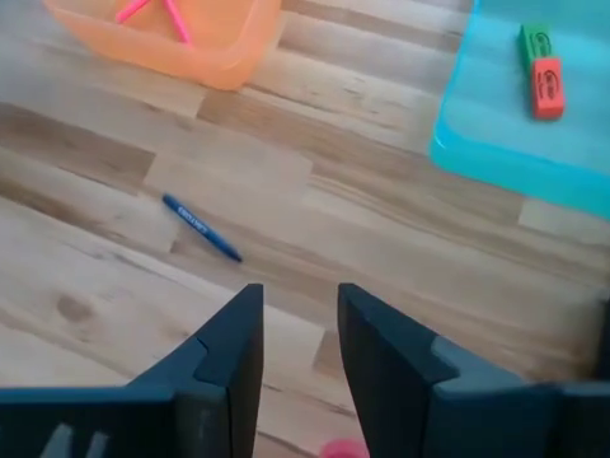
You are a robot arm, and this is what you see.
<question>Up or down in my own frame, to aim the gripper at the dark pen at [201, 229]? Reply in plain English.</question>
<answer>In the gripper frame, pointing straight at the dark pen at [201, 229] requires the gripper to move down.</answer>
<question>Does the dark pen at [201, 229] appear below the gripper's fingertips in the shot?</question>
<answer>No.</answer>
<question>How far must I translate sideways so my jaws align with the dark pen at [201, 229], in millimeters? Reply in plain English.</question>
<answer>Taken left-right from the claw, the dark pen at [201, 229] is located 67 millimeters to the left.</answer>
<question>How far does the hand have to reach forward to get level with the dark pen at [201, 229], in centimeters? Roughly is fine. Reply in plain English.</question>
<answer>The dark pen at [201, 229] lies ahead of the gripper tips, along the gripper axis, by 23 centimeters.</answer>
